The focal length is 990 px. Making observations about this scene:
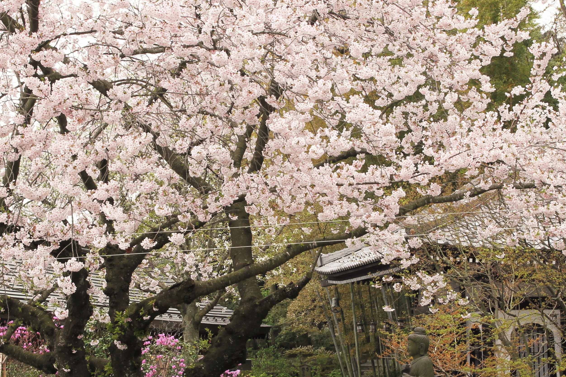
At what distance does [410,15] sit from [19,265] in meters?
4.48

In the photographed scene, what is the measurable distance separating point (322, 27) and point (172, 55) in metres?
1.78

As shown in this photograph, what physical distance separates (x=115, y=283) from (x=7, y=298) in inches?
40.0

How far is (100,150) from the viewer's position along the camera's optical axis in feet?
27.9

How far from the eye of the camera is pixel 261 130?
9451 mm

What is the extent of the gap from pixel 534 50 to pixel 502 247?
14.2ft

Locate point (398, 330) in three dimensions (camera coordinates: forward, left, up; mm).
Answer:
(18015, -2103, -2590)

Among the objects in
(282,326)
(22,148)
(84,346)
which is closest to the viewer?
(22,148)

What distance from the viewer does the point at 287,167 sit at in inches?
370

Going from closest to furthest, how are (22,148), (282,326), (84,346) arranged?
1. (22,148)
2. (84,346)
3. (282,326)

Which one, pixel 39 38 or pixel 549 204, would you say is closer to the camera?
pixel 39 38

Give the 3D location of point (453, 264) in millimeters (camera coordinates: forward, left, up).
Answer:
(15138, -2618, -1165)

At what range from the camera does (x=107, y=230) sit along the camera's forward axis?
29.3ft

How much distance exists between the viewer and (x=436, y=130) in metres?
10.3

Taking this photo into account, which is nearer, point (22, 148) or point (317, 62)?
point (22, 148)

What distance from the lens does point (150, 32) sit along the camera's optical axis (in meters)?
8.68

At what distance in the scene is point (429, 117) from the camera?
11239 mm

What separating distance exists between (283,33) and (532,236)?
443 cm

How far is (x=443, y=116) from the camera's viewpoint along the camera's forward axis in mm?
15912

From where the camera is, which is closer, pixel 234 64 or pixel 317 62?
pixel 234 64

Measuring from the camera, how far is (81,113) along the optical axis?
27.1 feet

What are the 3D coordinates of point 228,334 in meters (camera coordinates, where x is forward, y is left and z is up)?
(10.04, 0.55, -1.49)

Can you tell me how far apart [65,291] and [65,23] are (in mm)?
2328
